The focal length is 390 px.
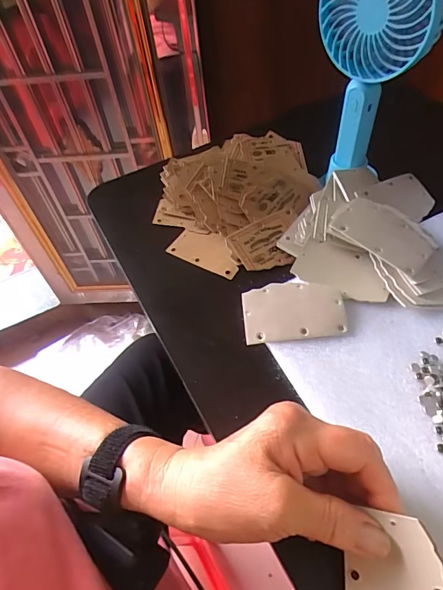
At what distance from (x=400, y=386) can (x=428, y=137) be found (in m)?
0.606

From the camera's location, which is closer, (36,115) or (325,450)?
(325,450)

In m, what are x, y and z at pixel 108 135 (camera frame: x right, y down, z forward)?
(-0.216, -0.304, 0.747)

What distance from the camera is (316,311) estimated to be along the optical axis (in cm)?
33.0

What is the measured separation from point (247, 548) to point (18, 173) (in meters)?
0.933

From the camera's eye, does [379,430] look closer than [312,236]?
Yes

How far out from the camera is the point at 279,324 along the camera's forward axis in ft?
1.072

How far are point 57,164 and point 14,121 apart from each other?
0.103m

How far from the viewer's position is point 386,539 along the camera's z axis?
0.207m

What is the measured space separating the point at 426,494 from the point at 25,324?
1.184m

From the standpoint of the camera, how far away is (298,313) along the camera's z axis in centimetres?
33.0

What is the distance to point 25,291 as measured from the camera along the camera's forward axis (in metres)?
1.250

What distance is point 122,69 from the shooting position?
0.665 metres

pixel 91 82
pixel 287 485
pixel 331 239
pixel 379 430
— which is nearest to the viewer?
pixel 287 485

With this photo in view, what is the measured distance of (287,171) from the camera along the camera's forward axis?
0.421 m

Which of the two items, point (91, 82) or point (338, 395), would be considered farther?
point (91, 82)

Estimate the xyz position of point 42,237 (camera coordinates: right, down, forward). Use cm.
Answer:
(-44.0, -14.1, 96.0)

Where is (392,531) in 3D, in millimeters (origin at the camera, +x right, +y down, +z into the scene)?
(92, 127, 210)

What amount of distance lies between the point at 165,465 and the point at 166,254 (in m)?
0.223

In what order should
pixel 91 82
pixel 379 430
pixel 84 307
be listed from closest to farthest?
pixel 379 430
pixel 91 82
pixel 84 307

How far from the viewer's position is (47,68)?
64.8 centimetres

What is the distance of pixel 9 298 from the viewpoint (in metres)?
1.261

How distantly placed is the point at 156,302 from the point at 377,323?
0.642ft
